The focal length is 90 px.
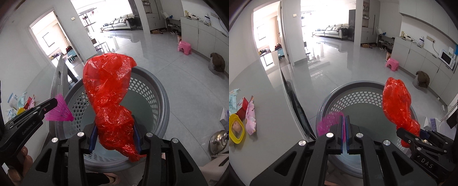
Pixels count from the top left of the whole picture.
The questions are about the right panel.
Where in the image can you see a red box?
[242, 107]

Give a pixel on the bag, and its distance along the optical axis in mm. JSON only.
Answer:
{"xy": [396, 103], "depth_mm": 131}

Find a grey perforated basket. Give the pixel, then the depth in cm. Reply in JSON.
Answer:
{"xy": [329, 98], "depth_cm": 21.3}

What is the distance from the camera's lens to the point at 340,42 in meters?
3.441

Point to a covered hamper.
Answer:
(421, 80)

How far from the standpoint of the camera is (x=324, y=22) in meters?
4.450

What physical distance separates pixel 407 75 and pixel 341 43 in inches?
114.30

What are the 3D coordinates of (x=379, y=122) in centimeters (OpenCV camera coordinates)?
(13.7, 10.1, 30.3)

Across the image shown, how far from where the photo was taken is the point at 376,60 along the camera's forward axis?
2134mm

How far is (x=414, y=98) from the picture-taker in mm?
1192

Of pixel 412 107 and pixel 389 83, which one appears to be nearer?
pixel 389 83

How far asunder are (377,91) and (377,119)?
110 millimetres

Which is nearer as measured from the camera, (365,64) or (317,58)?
(365,64)

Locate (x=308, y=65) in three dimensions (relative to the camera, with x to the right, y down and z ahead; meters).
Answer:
(-0.825, -0.719, 1.883)

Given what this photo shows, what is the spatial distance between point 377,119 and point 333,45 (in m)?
3.592

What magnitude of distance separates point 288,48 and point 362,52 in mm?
2191

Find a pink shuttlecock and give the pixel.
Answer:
[328,121]

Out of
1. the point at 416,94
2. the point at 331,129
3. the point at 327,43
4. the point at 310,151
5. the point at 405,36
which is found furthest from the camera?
the point at 327,43

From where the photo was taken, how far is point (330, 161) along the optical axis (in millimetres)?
119

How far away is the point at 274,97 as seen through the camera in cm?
19.2

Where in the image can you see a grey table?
[265,100]

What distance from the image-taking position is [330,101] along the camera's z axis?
0.717 feet

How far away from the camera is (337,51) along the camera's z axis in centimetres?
257.4
